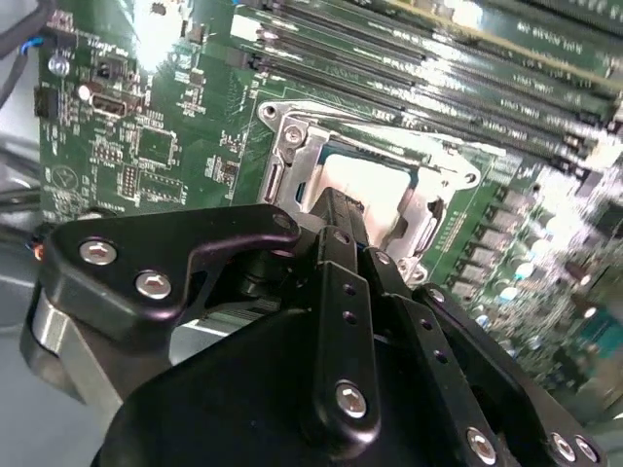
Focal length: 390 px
Query: Would the point at (523, 98) be more than 4in from the camera in this shot?
[A] No
[B] Yes
Result: B
Query: For this image, determine the depth of the point at (331, 291).
[A] 3.6in
[B] 6.6in
Result: A
Query: Which of the point at (40, 210) and the point at (280, 81) is at the greater distance from the camera?
[A] the point at (280, 81)
[B] the point at (40, 210)
Result: B
